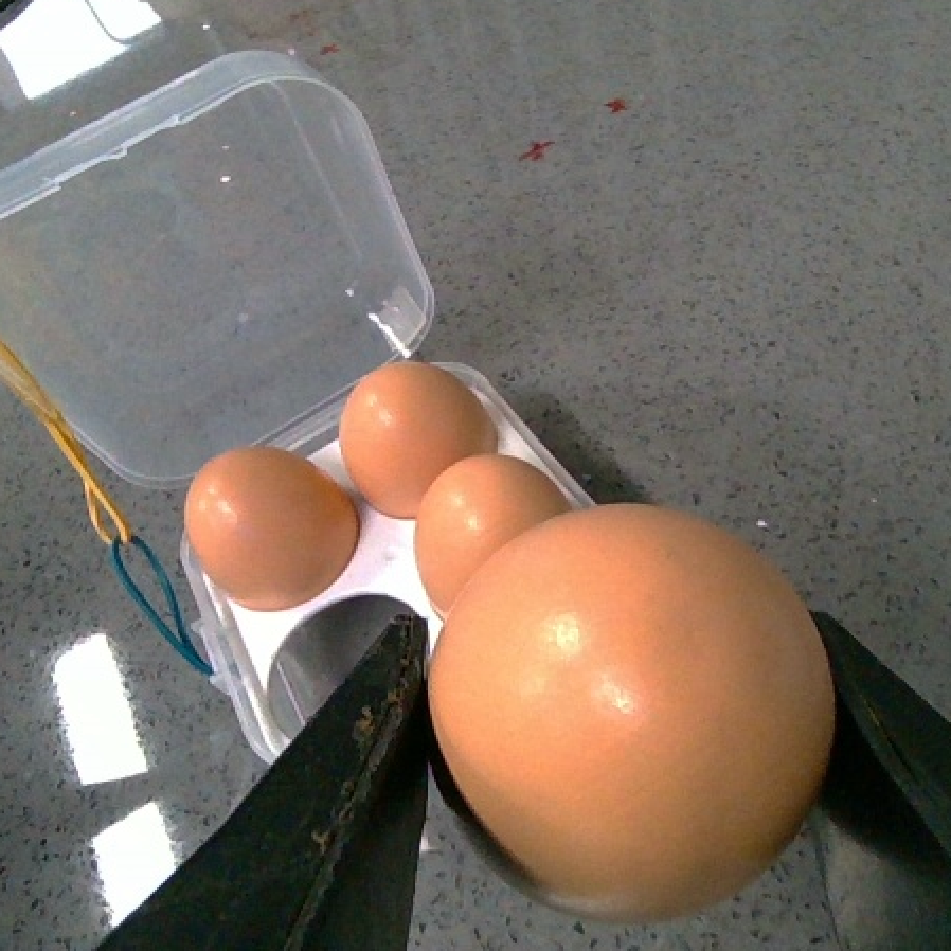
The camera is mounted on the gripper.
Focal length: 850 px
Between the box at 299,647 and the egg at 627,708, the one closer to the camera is the egg.
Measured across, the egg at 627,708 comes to thirty-eight millimetres.
